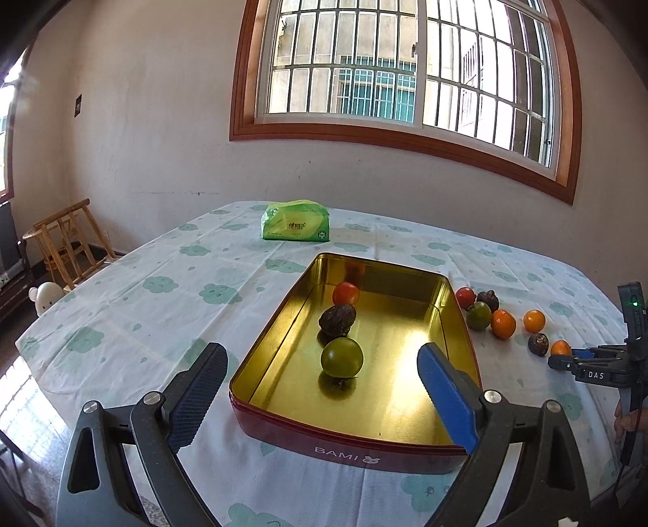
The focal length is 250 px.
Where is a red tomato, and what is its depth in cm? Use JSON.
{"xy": [345, 293], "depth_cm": 29.2}
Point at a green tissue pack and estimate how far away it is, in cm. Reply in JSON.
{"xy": [302, 220], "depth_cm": 47.4}
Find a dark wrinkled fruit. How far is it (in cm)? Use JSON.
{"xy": [336, 321], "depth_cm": 24.5}
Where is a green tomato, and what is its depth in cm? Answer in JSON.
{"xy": [343, 359], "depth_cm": 19.9}
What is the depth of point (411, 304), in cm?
32.0
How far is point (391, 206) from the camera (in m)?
0.888
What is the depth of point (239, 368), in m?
0.153
